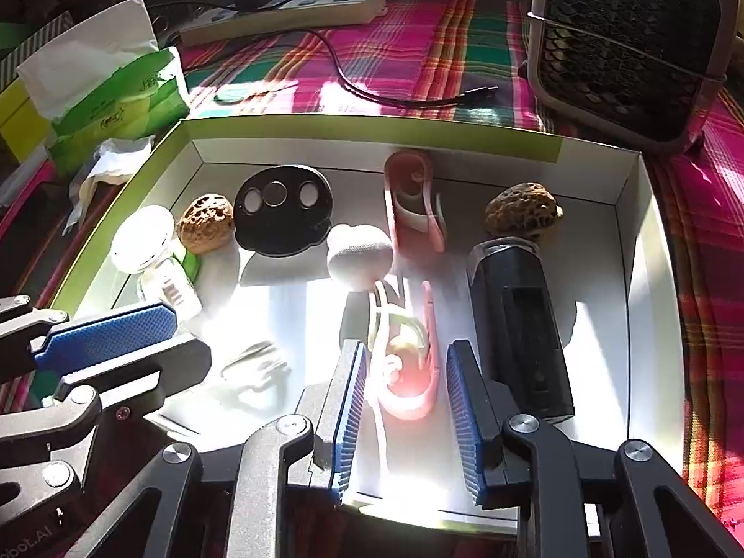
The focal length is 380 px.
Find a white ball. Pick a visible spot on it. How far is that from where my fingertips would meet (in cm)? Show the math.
Where the fingertips would meet: at (404, 361), depth ≈ 12.9 cm
White ball: at (362, 255), depth ≈ 13.8 cm
Ahead = object depth - fingertip depth = 13.8 - 12.9 = 0.9 cm
Right of the fingertips ≈ -1.5 cm
Down from the fingertips ≈ -3.7 cm
Distance = sqrt(ahead^2 + right^2 + down^2) = sqrt(0.9^2 + (-1.5)^2 + (-3.7)^2) = 4.1 cm
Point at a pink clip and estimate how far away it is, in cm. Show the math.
Position in the image: (417, 227)
Edges: (405, 150), (420, 251)
Apparent size = sqrt((420 - 405)^2 + (251 - 150)^2) = 102 px
True size ≈ 4.6 cm
Distance = focal length * true size / apparent size = 380 * 4.6 / 102 = 17.1 cm
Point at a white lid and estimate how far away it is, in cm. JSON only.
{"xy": [144, 235], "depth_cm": 13.7}
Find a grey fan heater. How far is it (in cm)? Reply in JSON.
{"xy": [634, 11], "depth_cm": 13.7}
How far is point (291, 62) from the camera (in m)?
0.289
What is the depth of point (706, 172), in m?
0.186
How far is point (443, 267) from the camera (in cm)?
15.6
